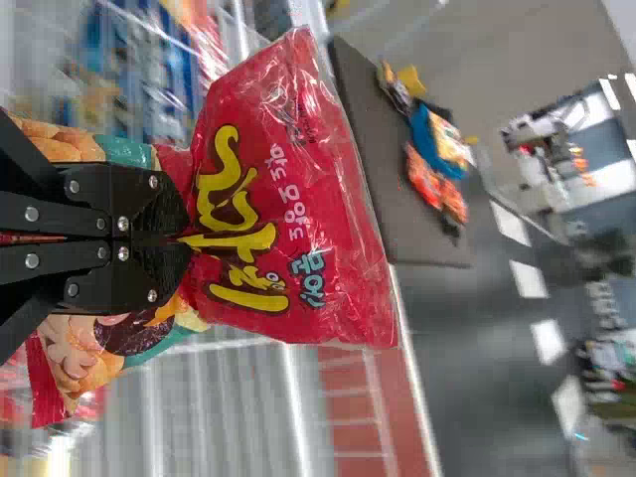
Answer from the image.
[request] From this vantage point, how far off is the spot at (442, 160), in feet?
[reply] Somewhere near 5 feet.
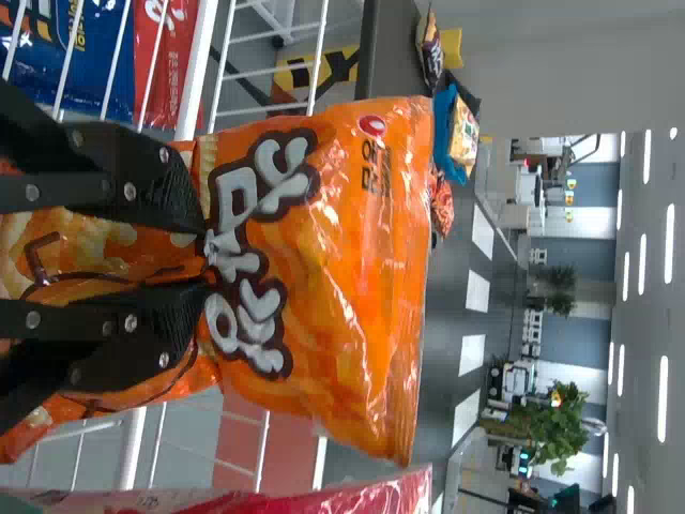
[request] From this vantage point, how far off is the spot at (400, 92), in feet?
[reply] Somewhere near 4 feet.
